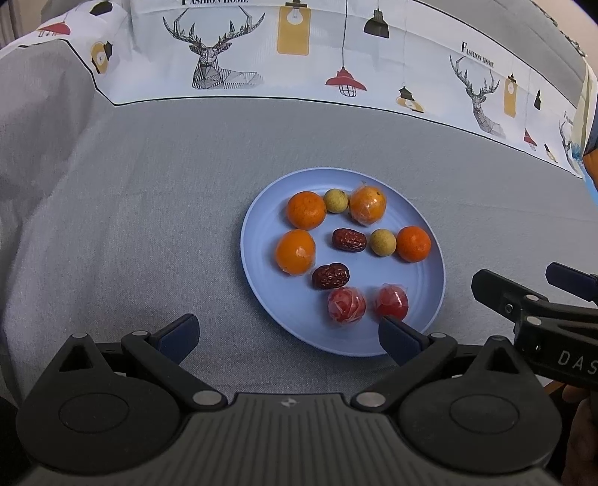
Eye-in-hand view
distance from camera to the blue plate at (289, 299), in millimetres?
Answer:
231
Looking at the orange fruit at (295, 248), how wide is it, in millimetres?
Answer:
34
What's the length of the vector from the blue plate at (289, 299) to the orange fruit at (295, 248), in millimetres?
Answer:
43
